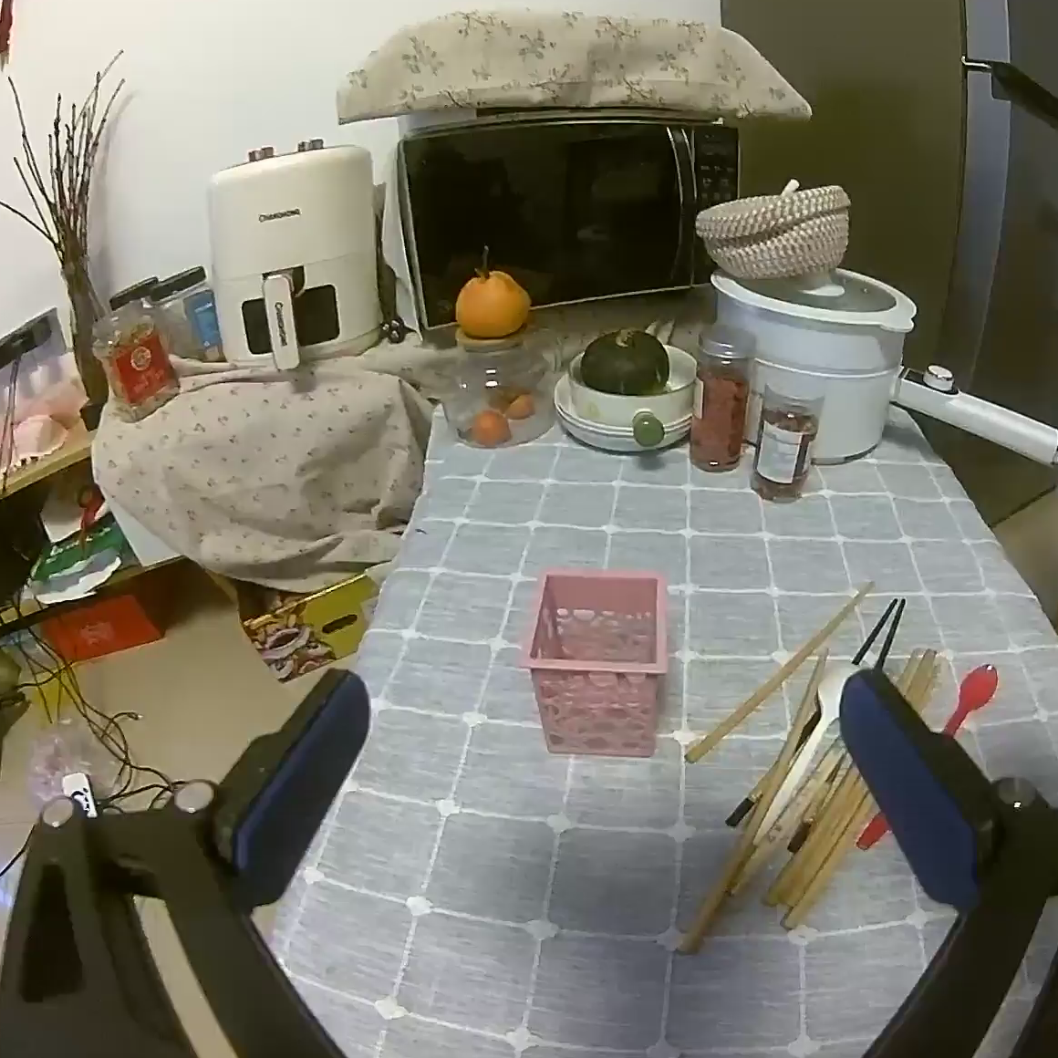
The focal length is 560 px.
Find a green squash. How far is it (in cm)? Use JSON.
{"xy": [624, 361], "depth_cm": 58.8}
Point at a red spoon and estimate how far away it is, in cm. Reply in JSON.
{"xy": [979, 686], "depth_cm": 33.7}
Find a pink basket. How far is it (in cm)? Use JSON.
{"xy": [583, 699], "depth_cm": 29.9}
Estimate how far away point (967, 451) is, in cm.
74.0
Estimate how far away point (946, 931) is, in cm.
20.8
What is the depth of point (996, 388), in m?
0.651
